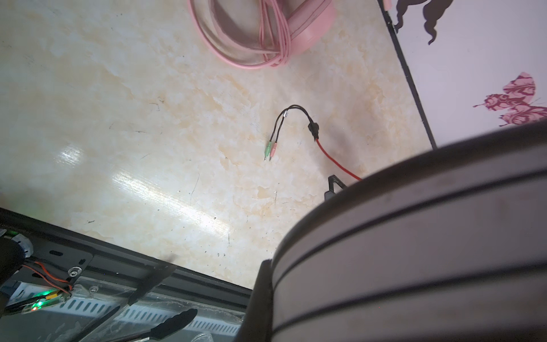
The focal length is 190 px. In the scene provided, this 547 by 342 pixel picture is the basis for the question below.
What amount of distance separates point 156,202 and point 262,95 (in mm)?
274

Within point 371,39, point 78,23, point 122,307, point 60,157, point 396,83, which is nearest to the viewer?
point 78,23

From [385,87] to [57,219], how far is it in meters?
0.728

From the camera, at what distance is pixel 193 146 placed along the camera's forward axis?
35.0 centimetres

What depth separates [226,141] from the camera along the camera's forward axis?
0.375m

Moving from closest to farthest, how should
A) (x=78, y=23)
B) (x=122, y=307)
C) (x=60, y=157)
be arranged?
(x=78, y=23) < (x=60, y=157) < (x=122, y=307)

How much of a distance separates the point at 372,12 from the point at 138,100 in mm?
513

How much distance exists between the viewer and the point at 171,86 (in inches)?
12.20

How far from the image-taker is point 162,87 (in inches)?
12.03

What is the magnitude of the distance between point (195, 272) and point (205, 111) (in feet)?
1.074

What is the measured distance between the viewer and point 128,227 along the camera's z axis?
13.36 inches

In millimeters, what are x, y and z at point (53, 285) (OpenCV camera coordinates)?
(-343, 177, 295)

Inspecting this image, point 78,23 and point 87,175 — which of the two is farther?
point 87,175

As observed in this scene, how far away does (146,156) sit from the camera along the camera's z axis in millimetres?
322

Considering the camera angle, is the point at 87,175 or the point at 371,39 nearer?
the point at 87,175

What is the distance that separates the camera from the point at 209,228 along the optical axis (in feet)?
1.343

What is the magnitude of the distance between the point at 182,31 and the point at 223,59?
2.70 inches

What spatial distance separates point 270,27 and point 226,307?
60.1 cm

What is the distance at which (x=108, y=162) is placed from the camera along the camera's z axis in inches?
11.88

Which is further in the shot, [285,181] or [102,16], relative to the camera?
[285,181]

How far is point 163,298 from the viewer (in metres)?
0.401

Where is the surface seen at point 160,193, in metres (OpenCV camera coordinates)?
(-0.211, 0.052, 0.347)

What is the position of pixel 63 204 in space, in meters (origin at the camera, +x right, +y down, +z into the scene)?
(-0.325, 0.059, 0.291)
